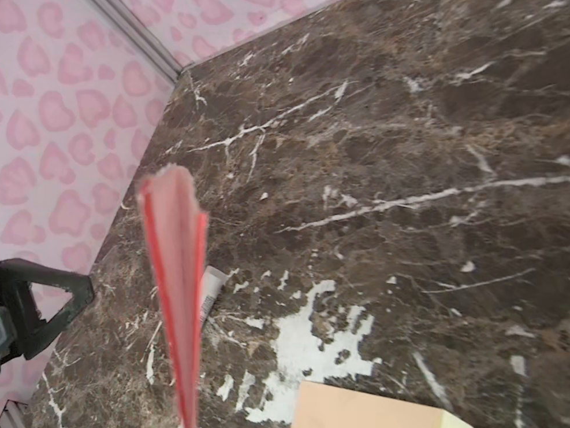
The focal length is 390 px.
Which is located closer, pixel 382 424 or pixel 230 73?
pixel 382 424

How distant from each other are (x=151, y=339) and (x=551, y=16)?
48.9 centimetres

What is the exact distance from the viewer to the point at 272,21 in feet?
2.23

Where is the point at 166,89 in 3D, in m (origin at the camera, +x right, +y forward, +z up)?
(-0.274, 0.872, 0.266)

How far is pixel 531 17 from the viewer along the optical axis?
1.317 ft

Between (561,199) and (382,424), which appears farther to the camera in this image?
(561,199)

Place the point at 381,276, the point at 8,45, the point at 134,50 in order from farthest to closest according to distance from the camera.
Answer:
the point at 134,50
the point at 8,45
the point at 381,276

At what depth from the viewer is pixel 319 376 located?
1.098ft

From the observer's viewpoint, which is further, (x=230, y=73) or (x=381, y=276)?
(x=230, y=73)

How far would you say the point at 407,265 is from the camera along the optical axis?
345 millimetres

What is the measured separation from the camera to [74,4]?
0.71 meters

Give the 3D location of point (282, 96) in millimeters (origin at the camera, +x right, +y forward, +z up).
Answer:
(-10, 556, 147)

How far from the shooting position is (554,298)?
285 millimetres

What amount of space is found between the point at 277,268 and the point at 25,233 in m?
0.52

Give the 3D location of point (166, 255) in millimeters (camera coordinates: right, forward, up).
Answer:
(-28, 89, -9)

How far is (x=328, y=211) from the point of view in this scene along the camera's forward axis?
1.367 ft

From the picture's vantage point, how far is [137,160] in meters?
0.82

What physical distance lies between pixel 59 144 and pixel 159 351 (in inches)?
18.51

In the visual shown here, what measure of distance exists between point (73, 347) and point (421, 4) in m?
0.64

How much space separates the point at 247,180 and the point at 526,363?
33.2cm

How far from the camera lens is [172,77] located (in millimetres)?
860

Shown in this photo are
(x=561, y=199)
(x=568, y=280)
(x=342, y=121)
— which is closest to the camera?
(x=568, y=280)

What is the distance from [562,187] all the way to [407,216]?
0.315ft
